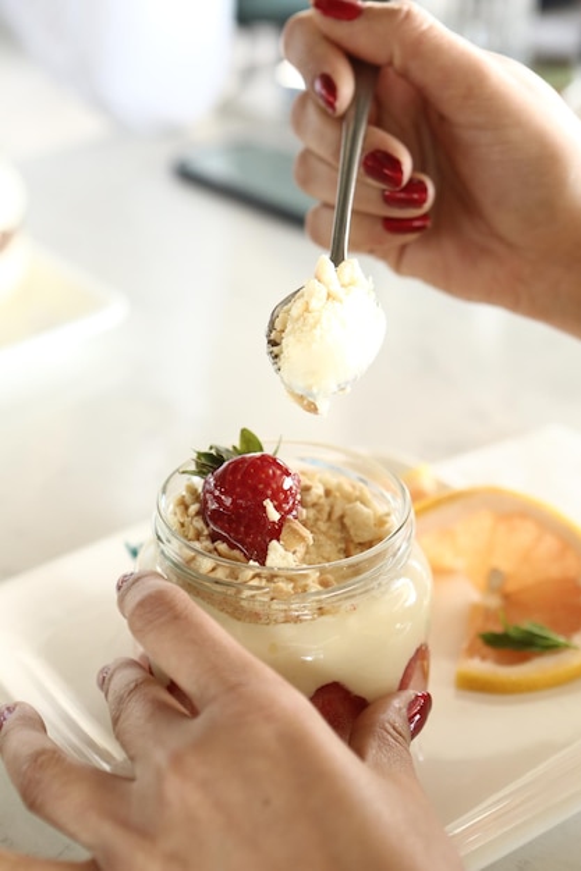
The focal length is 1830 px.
What distance separates the surface at 141,689 from the camera?
45.2 centimetres
What distance separates the strawberry at 247,496 from the camera?
48.7 centimetres
What distance separates the dessert in glass jar at 301,561 from the camera?
49.2 centimetres
